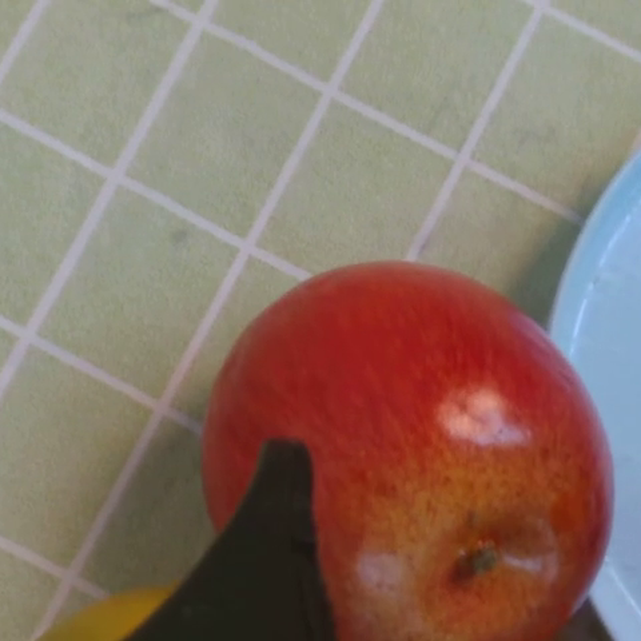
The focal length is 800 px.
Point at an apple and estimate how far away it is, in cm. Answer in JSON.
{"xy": [415, 428], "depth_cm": 13.6}
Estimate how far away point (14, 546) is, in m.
0.207
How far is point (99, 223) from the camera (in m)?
0.216
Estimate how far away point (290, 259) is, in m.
0.215
